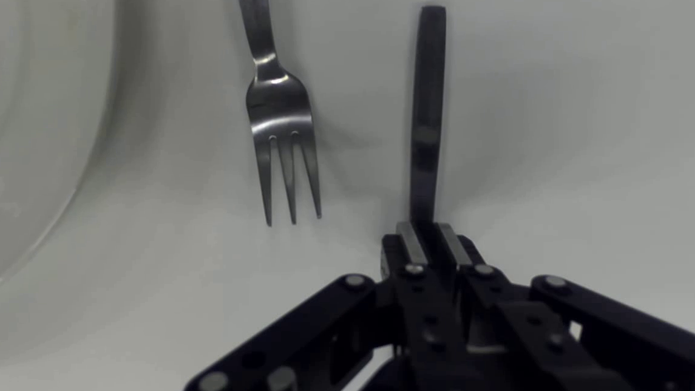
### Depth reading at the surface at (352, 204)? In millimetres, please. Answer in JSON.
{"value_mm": 173}

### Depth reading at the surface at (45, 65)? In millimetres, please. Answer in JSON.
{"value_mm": 149}

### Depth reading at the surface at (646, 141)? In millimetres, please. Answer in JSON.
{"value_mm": 169}

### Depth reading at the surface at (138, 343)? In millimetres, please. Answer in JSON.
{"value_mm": 180}

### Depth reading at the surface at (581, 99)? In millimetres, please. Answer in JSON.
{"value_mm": 167}

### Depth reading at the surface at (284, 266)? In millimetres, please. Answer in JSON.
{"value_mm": 176}

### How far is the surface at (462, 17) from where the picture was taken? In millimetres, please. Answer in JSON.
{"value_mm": 163}

